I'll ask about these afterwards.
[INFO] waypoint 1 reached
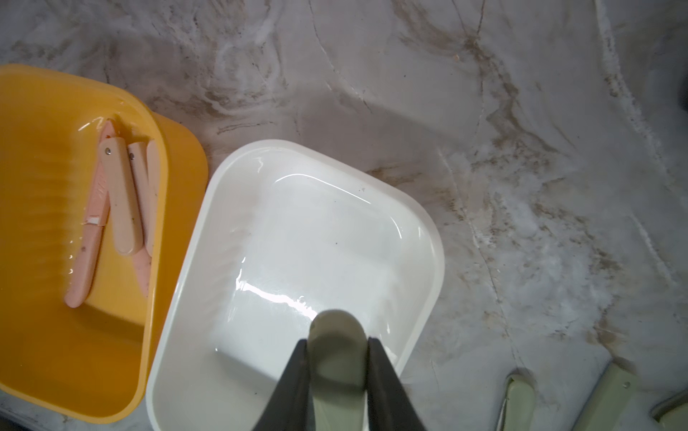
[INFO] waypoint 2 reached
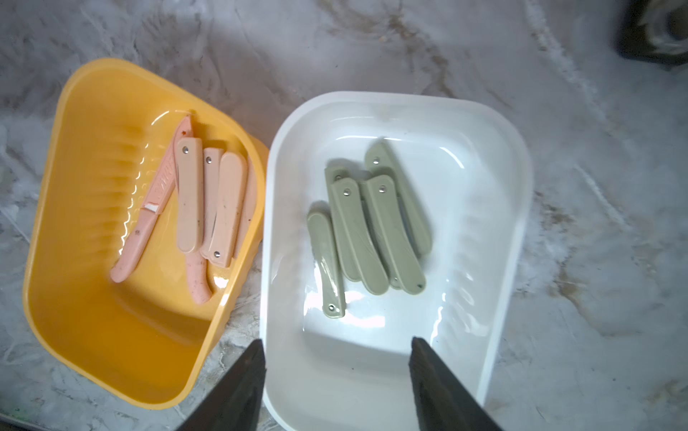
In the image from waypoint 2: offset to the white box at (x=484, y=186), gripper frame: Right by 5 inches / up by 1 inch / forward by 5 inches.
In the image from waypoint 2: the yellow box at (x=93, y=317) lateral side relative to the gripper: Left.
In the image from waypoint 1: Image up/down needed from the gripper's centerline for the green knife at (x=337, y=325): Up.
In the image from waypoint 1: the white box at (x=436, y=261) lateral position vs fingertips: Right by 2 inches.
